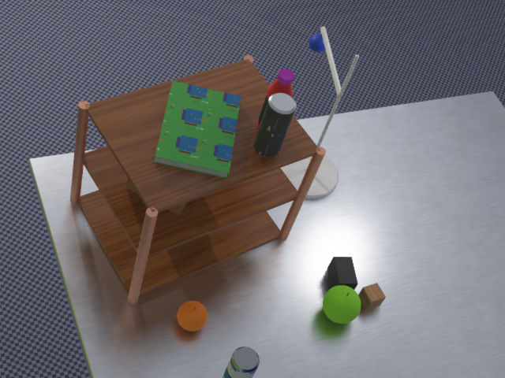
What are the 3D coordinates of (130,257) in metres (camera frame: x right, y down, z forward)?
(-0.259, 0.147, 1.780)

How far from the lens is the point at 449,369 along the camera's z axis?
70.74 inches

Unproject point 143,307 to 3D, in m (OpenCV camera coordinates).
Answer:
(-0.225, 0.244, 1.725)

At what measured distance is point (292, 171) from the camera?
202.4 centimetres

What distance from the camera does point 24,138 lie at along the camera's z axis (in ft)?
8.926

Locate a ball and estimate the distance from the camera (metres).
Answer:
[316, 43], 1.917 metres

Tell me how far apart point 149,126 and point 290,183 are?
0.356 meters

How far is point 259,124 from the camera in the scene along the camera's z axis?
166.5 cm

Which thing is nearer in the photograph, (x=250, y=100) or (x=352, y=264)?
(x=250, y=100)

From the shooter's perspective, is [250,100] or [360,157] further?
[360,157]

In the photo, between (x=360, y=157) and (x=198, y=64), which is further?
(x=198, y=64)

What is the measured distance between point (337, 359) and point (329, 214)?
0.378m

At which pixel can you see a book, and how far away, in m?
(198,130), 1.616 m

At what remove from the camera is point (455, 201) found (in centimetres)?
210.2

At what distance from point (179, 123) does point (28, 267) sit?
1030 millimetres

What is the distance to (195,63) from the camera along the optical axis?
3.111 meters

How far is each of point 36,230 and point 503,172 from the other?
4.452 feet

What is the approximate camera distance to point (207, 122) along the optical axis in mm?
1634

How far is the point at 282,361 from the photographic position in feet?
5.644
